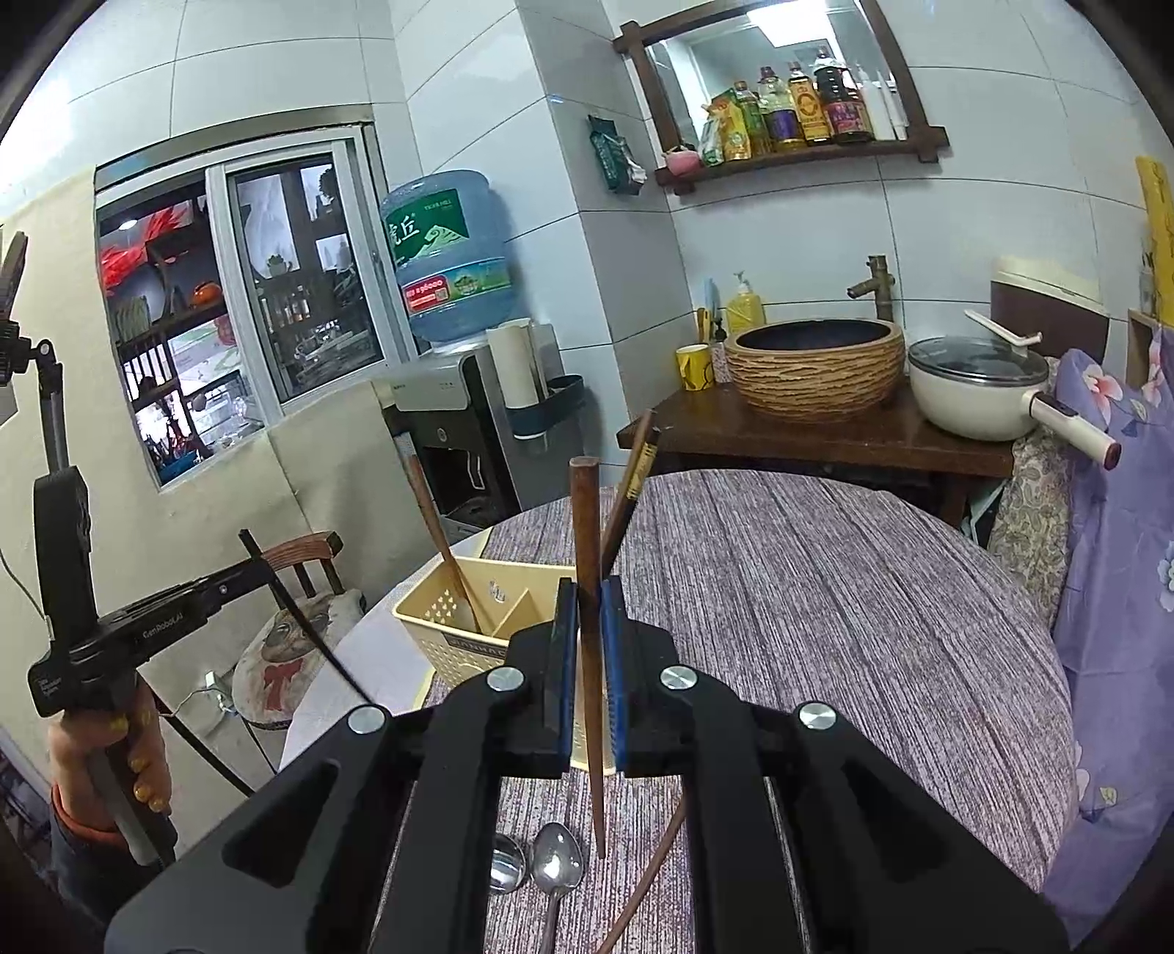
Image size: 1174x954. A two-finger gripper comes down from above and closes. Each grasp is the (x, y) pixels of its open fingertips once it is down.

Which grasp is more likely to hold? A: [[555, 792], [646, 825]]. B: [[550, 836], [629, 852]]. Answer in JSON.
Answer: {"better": "A", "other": "misses"}

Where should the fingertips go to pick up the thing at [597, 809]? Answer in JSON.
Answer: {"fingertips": [[550, 822], [641, 773]]}

